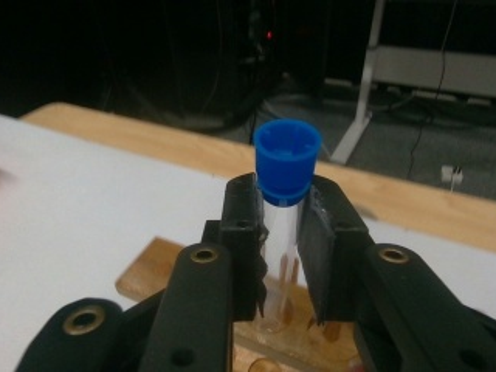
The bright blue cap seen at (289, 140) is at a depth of 8cm.
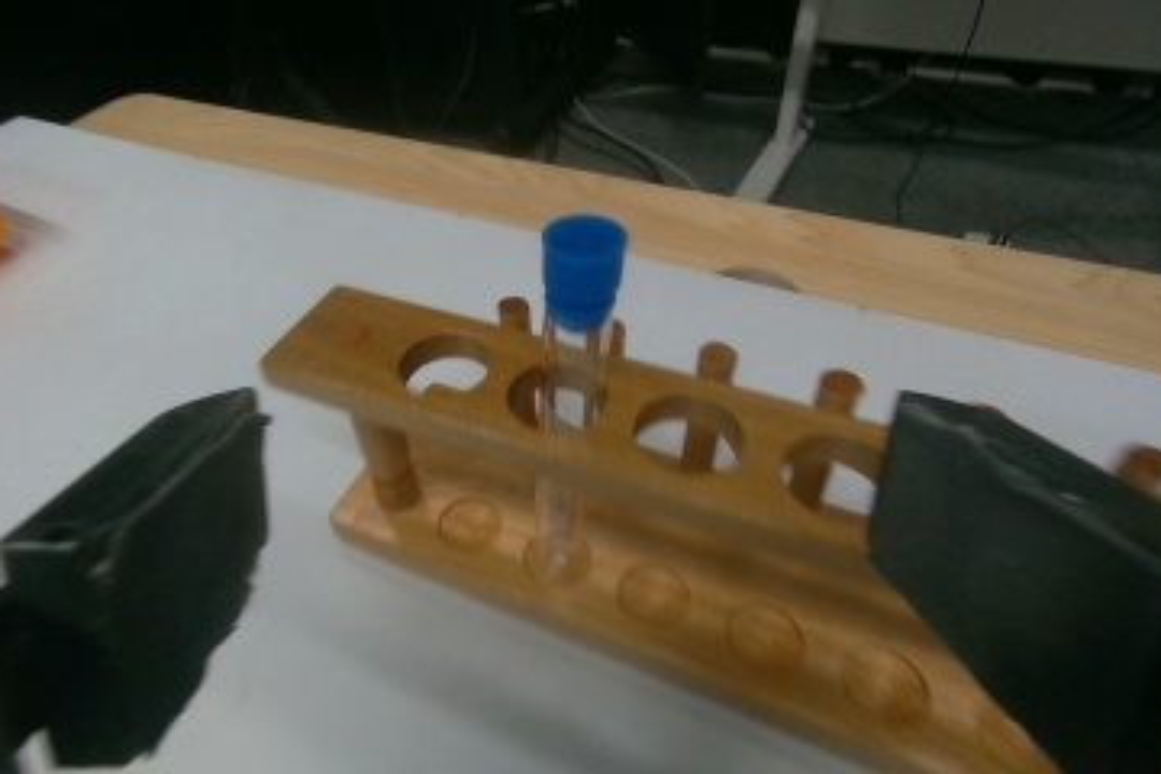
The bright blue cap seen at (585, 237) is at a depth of 13cm.
